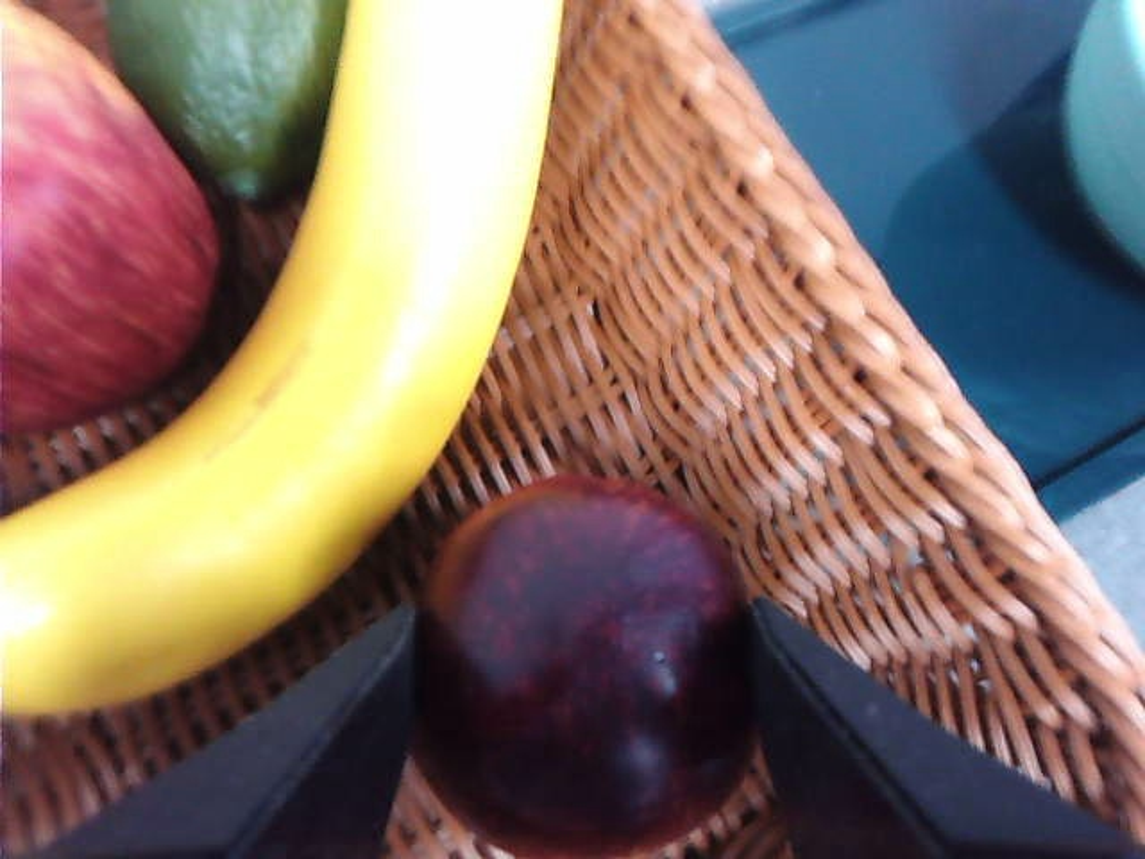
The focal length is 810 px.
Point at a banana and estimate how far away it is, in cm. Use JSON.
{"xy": [342, 342], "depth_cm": 14.6}
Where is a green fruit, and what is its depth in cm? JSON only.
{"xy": [224, 74], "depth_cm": 15.6}
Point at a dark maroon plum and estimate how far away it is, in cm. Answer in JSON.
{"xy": [582, 664], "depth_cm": 10.8}
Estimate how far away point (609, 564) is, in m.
0.12
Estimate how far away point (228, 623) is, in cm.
13.9
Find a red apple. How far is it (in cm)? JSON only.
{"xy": [90, 269], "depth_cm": 13.1}
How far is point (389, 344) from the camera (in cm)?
14.5
